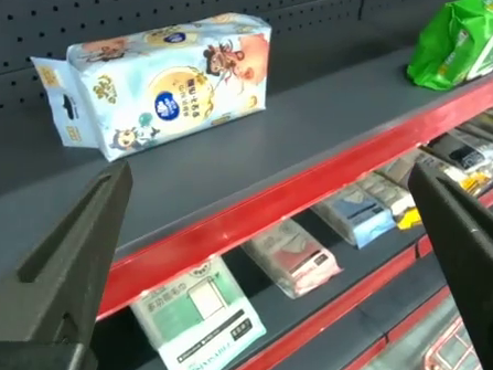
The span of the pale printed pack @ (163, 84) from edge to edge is twelve centimetres.
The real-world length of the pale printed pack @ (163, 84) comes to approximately twenty-six centimetres.
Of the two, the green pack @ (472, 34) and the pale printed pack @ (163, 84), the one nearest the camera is the pale printed pack.
